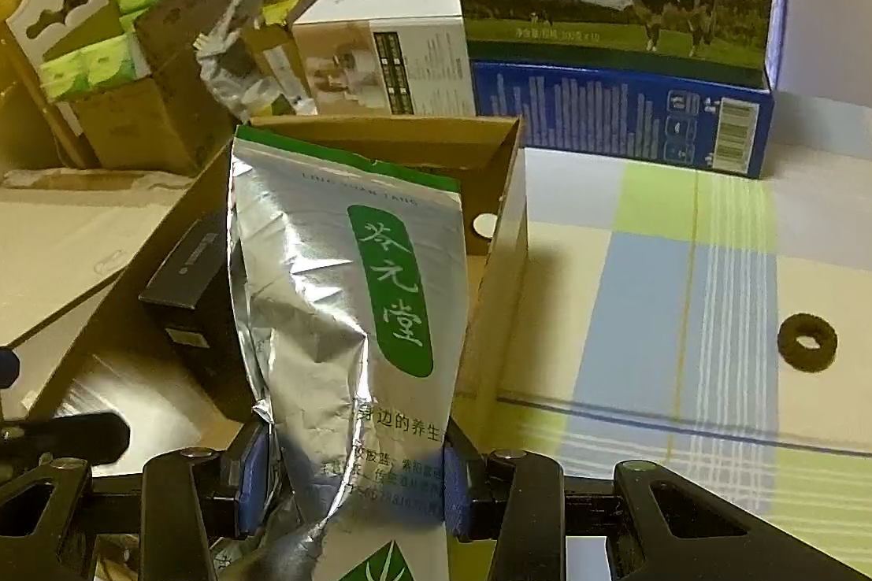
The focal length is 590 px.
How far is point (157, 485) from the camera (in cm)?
8.2
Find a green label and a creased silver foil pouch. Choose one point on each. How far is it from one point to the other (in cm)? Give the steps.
Green label: pixel (389, 262), depth ≈ 13.7 cm
Creased silver foil pouch: pixel (345, 248), depth ≈ 13.7 cm
Offset across the image ≈ 1.1 cm
Depth offset = 13.7 - 13.7 = 0.0 cm
Total distance = √(offset across the image² + depth offset²) = √(1.1² + 0.0²) = 1.1 cm
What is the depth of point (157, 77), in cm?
108.7
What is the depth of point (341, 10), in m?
0.562
